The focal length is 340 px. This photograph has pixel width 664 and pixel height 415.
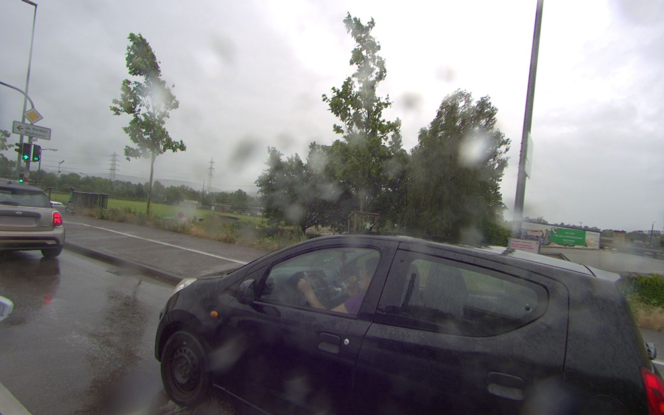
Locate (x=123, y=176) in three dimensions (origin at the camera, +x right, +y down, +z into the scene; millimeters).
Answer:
(-12427, -2312, 20200)

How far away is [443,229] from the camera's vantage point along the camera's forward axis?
31.5 meters

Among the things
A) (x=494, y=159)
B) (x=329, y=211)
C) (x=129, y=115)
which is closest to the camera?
(x=129, y=115)

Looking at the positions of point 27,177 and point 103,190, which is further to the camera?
point 103,190

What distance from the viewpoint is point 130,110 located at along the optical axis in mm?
15489

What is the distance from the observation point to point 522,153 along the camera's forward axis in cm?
729

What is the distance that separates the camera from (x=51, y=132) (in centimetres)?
1820

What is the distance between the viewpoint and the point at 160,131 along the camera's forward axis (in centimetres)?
1526

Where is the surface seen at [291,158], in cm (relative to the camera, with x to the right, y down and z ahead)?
(-567, -741, 4546)

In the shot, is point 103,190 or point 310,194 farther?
point 310,194

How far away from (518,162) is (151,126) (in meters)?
15.9

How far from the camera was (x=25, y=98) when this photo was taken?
2213 centimetres

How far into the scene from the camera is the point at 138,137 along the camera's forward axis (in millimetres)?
16220

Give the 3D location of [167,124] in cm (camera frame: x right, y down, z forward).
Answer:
(-844, -455, 1740)

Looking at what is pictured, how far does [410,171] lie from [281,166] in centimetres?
1697

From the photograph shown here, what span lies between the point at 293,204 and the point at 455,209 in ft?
62.7

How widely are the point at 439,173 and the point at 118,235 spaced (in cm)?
2875

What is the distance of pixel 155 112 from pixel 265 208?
2812cm

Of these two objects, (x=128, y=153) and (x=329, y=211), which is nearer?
(x=128, y=153)

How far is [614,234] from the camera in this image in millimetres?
54079

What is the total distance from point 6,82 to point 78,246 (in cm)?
1457

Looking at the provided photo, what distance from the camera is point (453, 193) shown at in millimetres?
36022

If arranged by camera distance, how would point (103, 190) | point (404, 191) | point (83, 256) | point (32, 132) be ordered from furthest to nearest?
1. point (404, 191)
2. point (103, 190)
3. point (32, 132)
4. point (83, 256)
